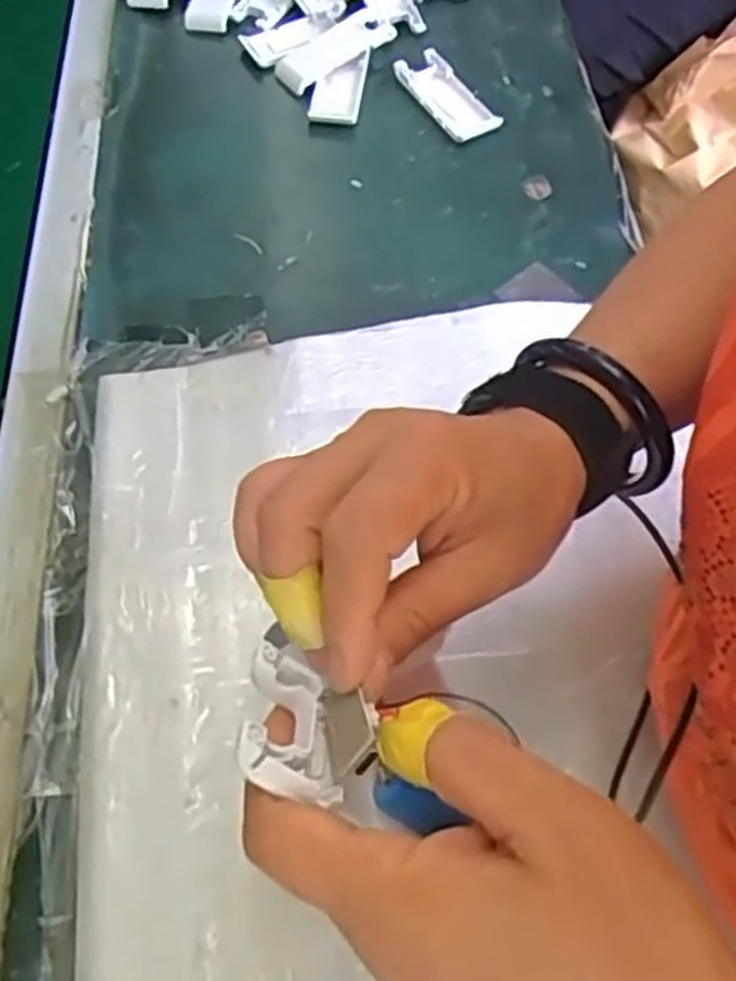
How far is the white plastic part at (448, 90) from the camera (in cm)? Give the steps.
Edges: (398, 60), (476, 139)
Real size ≈ 9.2 cm
Size in the image = √((476 - 398)² + (139 - 60)²) = 111 px
Focal length ≈ 880 px
Depth = focal length · real size / size in the image = 880 · 9.2 / 111 = 72.9 cm
